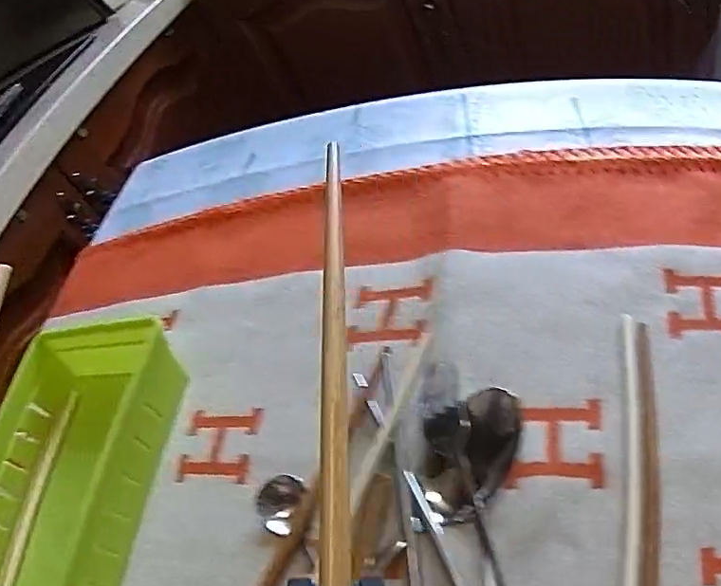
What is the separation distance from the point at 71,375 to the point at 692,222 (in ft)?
1.349

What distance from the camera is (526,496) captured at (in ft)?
0.753

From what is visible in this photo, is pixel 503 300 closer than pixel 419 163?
Yes

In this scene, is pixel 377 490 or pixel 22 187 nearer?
pixel 377 490

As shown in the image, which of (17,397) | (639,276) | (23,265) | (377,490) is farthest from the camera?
(23,265)

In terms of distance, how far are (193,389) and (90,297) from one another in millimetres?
169

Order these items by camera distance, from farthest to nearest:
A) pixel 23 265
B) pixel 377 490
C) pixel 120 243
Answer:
pixel 23 265 > pixel 120 243 > pixel 377 490

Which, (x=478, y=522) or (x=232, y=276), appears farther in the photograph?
(x=232, y=276)

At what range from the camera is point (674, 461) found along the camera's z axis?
0.218 meters

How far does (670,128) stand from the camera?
0.368 meters

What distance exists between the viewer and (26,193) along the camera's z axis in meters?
0.497

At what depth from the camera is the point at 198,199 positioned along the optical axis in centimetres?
47.8

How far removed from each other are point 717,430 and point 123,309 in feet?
1.272

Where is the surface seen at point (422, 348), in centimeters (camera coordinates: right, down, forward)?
(3.2, 2.8, 29.8)

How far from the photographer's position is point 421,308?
0.316m

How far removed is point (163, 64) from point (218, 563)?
69.4 cm

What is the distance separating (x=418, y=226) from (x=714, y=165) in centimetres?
20.4

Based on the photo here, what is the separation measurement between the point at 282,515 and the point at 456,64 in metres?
0.747

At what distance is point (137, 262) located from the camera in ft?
1.455

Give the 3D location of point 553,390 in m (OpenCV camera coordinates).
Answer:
(0.091, 0.042, 0.259)

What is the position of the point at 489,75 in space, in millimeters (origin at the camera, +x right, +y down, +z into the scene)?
(192, -336, 821)

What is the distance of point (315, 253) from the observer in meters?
0.373

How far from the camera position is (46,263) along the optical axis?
54.0 cm
